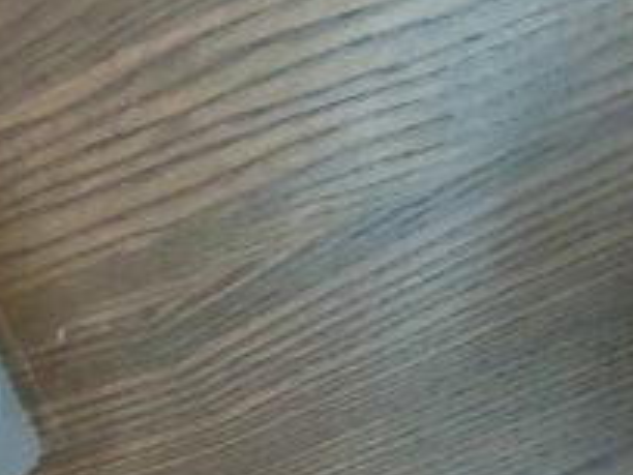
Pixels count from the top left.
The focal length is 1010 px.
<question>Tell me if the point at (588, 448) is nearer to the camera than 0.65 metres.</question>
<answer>yes</answer>
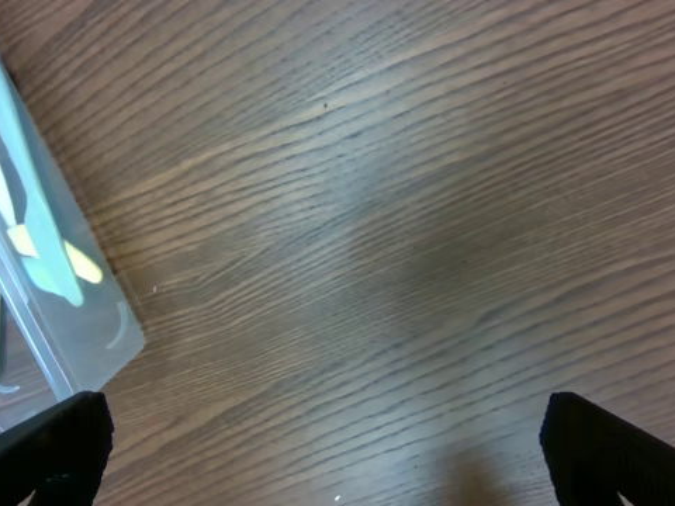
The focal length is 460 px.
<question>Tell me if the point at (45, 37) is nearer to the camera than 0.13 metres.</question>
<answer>no</answer>
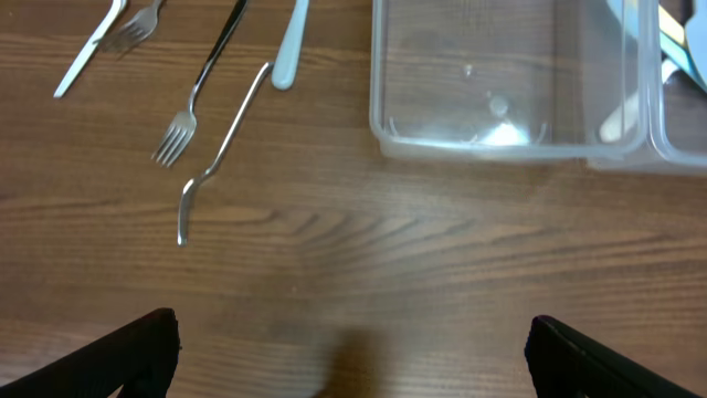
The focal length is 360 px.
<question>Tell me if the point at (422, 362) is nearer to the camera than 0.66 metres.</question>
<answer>yes</answer>
